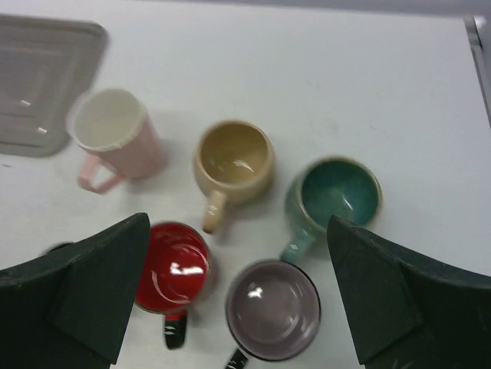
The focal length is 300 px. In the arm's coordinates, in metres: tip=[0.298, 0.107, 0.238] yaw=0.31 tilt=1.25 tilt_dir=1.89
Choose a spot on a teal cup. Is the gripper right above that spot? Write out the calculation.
Teal cup: at (336, 186)
Spot straight below the gripper: (247, 271)
Offset right in the image ≈ 0.109 m
Offset up in the image ≈ 0.097 m
Image right, in the arm's axes = (cos(yaw), sin(yaw)) = (cos(0.31), sin(0.31)) = (0.952, 0.305)
Image up, in the arm's axes = (-sin(yaw), cos(yaw)) = (-0.305, 0.952)
Move = offset right × image right + offset up × image up = 0.109 × (0.952, 0.305) + 0.097 × (-0.305, 0.952) = (0.074, 0.126) m
Goal = tip + move = (0.298, 0.107) + (0.074, 0.126) = (0.372, 0.233) m
Length of the move = √(0.074² + 0.126²) = 0.146 m
Lined up (within 0.02 m)? 0.146 ≥ 0.02, so no
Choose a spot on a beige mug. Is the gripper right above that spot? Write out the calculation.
Beige mug: at (234, 157)
Spot straight below the gripper: (247, 271)
Offset right in the image ≈ -0.016 m
Offset up in the image ≈ 0.139 m
Image right, in the arm's axes = (cos(yaw), sin(yaw)) = (cos(0.31), sin(0.31)) = (0.952, 0.305)
Image up, in the arm's axes = (-sin(yaw), cos(yaw)) = (-0.305, 0.952)
Move = offset right × image right + offset up × image up = -0.016 × (0.952, 0.305) + 0.139 × (-0.305, 0.952) = (-0.058, 0.127) m
Goal = tip + move = (0.298, 0.107) + (-0.058, 0.127) = (0.240, 0.234) m
Length of the move = √((-0.058)² + 0.127²) = 0.140 m
Lined up (within 0.02 m)? 0.140 ≥ 0.02, so no
